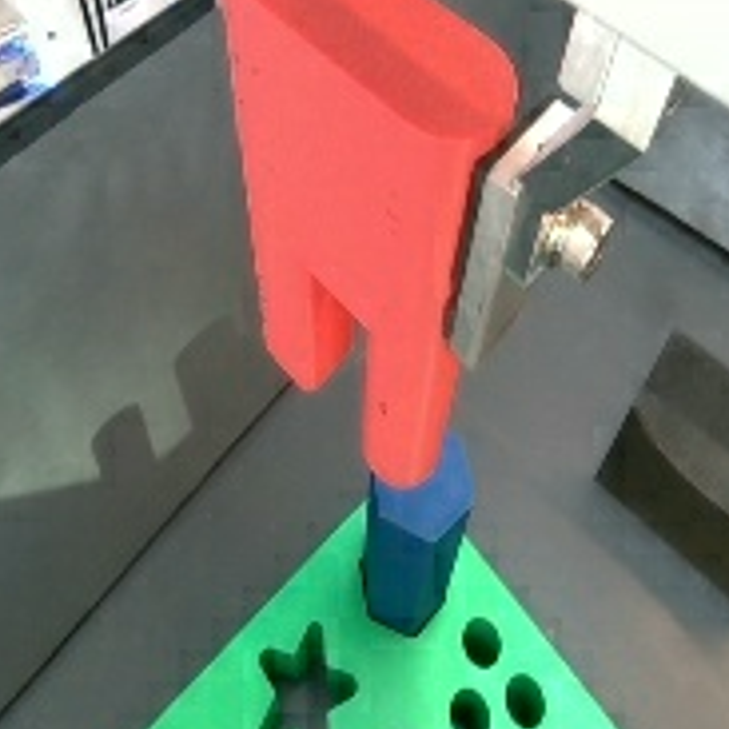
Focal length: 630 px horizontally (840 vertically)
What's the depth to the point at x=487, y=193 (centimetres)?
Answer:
10.8 centimetres
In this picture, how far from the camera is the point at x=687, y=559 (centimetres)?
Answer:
44.5 centimetres
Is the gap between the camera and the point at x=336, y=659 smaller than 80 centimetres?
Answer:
yes
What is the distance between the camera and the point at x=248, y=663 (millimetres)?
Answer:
354 millimetres
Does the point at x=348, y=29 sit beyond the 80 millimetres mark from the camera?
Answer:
yes
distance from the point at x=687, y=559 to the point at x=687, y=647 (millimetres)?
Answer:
47 millimetres
